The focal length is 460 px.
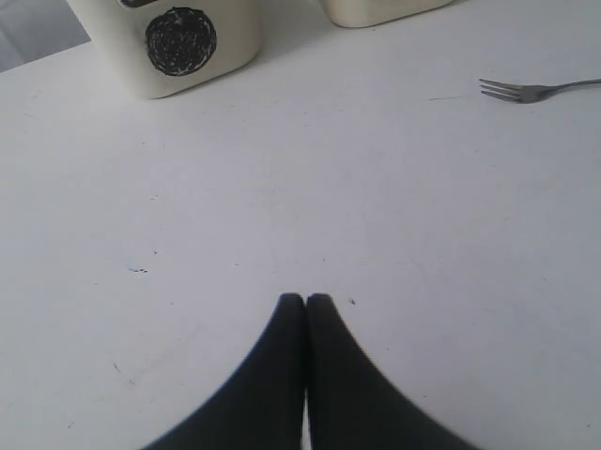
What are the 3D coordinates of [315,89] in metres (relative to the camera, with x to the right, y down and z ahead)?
(0.016, -0.108, 0.435)

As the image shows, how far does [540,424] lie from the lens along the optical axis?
8.05 inches

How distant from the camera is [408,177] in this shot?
32.7cm

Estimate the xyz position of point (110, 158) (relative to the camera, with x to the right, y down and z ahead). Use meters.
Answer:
(-0.173, -0.041, 0.426)

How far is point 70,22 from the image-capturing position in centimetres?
67.7

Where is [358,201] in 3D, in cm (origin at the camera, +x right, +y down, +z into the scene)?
(4.1, -0.2, 32.1)

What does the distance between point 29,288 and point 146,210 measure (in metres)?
0.095

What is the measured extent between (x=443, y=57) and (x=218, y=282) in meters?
0.291

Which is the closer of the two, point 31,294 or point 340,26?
point 31,294

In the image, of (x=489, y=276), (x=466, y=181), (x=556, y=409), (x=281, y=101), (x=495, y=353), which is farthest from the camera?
(x=281, y=101)

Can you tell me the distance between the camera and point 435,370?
0.229 m

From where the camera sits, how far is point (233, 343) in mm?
263

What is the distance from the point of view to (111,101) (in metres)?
0.503

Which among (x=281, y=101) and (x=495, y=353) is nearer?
(x=495, y=353)

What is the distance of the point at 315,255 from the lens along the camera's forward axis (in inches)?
11.60

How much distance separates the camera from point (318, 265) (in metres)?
0.288

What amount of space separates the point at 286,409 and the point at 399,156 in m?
0.294

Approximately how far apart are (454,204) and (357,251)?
0.234ft

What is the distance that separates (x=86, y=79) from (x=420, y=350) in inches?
19.68

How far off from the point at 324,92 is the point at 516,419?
1.005 feet

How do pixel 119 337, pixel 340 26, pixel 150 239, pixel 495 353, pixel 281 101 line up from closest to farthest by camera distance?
pixel 495 353, pixel 119 337, pixel 150 239, pixel 281 101, pixel 340 26

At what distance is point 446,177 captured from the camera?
31.9cm
